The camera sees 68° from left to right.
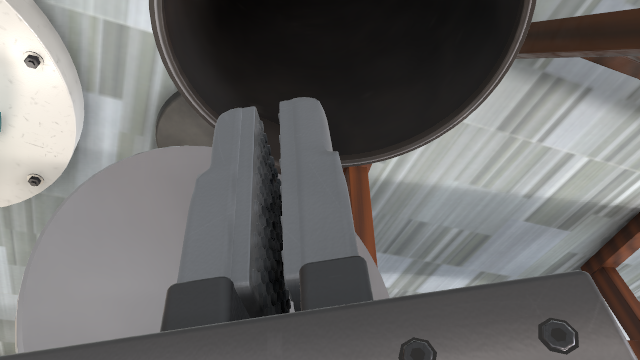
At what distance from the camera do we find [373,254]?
29.49 inches

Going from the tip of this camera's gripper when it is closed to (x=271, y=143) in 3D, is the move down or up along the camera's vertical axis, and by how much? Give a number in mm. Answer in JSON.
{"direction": "up", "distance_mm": 23}

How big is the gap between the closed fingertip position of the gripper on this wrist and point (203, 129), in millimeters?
657

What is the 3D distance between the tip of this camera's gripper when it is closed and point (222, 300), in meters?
0.06

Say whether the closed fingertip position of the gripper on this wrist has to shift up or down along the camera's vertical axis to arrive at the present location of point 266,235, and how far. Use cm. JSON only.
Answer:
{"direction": "down", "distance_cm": 1.8}

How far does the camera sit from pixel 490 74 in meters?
0.35

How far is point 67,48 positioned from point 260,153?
27.34 inches

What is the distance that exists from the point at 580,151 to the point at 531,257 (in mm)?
355

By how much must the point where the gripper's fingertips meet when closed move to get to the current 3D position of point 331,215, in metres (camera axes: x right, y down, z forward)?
(0.012, 0.013, -0.043)

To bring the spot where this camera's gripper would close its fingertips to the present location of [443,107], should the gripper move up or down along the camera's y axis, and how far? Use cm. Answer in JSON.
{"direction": "up", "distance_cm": 5.3}

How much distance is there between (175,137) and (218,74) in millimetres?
414

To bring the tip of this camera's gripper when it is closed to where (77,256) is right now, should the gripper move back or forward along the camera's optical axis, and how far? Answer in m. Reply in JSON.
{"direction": "forward", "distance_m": 0.128}

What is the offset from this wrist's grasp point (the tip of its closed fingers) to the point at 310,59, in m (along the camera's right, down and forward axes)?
(0.000, -0.122, 0.371)

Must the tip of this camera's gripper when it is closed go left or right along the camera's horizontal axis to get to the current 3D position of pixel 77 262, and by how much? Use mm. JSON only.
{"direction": "left", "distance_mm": 121}

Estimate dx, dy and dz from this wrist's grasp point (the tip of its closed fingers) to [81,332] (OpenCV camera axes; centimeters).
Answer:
(-11.0, 8.3, 10.7)

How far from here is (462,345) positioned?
6.1 centimetres

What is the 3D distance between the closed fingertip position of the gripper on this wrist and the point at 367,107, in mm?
320

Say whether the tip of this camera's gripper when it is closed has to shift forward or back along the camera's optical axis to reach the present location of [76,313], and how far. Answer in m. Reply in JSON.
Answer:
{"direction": "forward", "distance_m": 0.111}

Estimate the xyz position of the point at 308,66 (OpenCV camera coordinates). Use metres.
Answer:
(-0.012, -0.118, 0.492)

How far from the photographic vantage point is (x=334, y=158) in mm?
99
